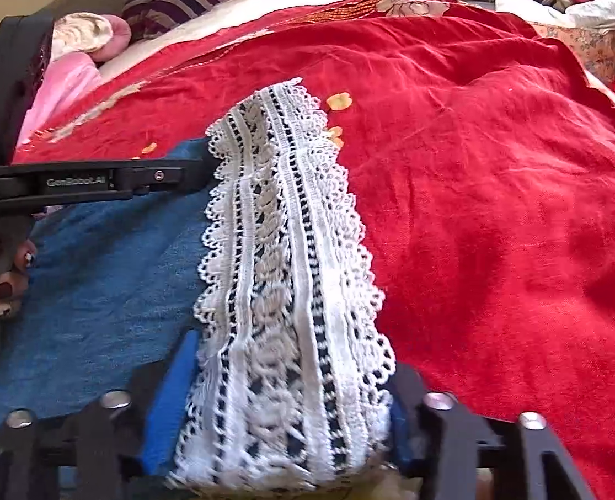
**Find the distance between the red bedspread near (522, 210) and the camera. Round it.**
5 inches

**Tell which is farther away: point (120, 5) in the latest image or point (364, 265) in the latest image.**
point (120, 5) in the latest image

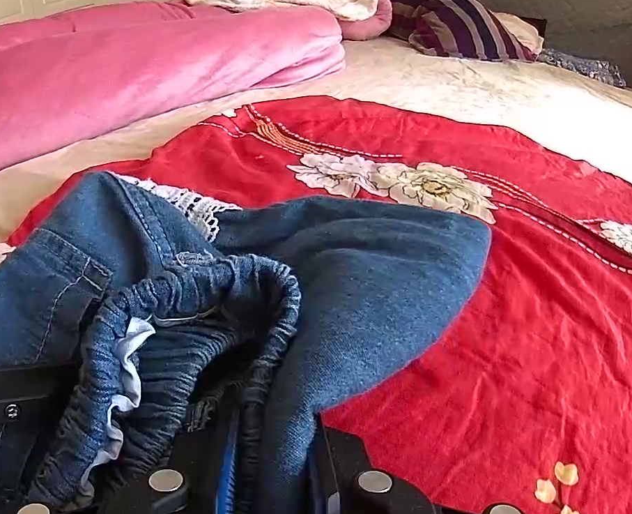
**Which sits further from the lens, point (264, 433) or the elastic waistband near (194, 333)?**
the elastic waistband near (194, 333)

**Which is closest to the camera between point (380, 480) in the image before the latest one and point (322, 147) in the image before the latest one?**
point (380, 480) in the image before the latest one

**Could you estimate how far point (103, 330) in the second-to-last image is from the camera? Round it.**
5 inches

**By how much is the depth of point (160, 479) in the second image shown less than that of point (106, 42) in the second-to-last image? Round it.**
39 inches

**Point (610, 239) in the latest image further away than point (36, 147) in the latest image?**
no

